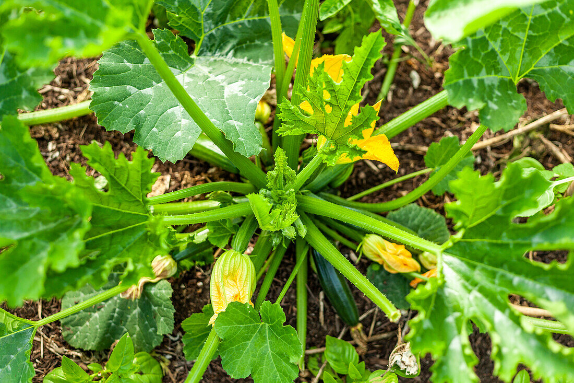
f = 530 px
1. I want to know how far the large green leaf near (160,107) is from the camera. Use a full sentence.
The distance from the camera to the large green leaf near (160,107) is 69.5 centimetres.
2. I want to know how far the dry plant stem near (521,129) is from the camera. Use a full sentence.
The distance from the camera to the dry plant stem near (521,129) is 93.4 centimetres.
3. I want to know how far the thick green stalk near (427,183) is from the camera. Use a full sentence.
The distance from the camera to the thick green stalk near (427,183) is 75.1 centimetres.
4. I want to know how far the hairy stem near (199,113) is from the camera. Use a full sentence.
The distance from the camera to the hairy stem near (199,113) is 62.1 centimetres.
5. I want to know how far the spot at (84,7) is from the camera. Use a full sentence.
The distance from the camera to the spot at (84,7) is 49.1 centimetres.
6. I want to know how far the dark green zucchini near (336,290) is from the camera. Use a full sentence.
The distance from the camera to the dark green zucchini near (336,290) is 80.0 centimetres.
